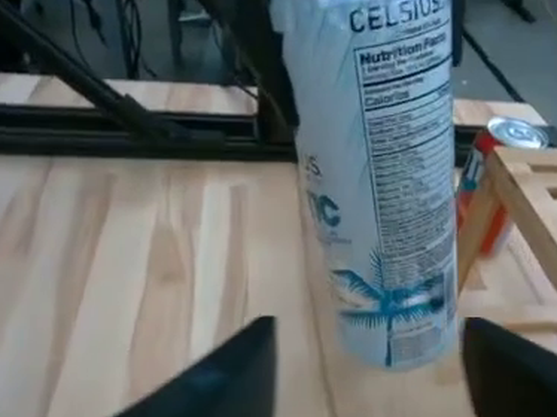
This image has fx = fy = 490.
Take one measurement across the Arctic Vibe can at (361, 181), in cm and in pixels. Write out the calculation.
Physical size ≈ 5.2 cm
Opposite edges: (302, 183), (451, 180)
Size in the image = sqrt((451 - 302)^2 + (183 - 180)^2) = 149 px
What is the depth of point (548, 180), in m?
0.28
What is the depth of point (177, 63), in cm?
232.0
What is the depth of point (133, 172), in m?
0.51
